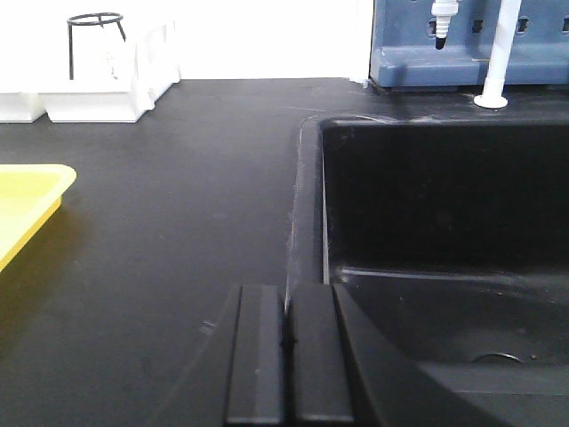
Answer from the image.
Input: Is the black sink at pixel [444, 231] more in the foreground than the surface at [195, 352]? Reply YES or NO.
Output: NO
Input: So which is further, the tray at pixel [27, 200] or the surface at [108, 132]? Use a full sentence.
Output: For the tray at pixel [27, 200] versus the surface at [108, 132], the deeper object is the surface at [108, 132].
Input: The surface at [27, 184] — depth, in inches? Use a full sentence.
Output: The surface at [27, 184] sits 17.9 in from the camera.
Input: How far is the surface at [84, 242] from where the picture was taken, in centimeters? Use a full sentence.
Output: The range from the camera to the surface at [84, 242] is 39.9 cm.
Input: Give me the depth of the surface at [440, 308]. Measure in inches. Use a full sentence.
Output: In this image, the depth of the surface at [440, 308] is roughly 25.5 in.
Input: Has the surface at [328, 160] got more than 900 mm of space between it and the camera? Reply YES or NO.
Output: NO
